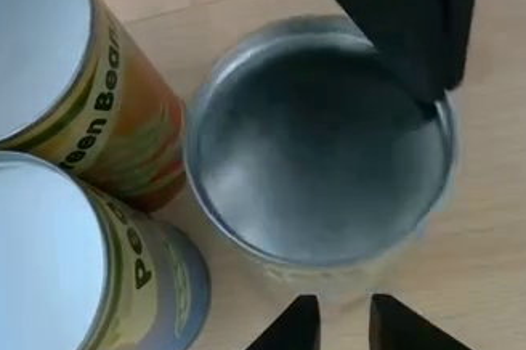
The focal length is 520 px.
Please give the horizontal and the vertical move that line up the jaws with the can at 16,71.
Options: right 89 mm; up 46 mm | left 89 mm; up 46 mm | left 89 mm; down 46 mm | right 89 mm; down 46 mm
left 89 mm; up 46 mm
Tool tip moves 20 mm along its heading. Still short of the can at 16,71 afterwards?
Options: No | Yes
Yes
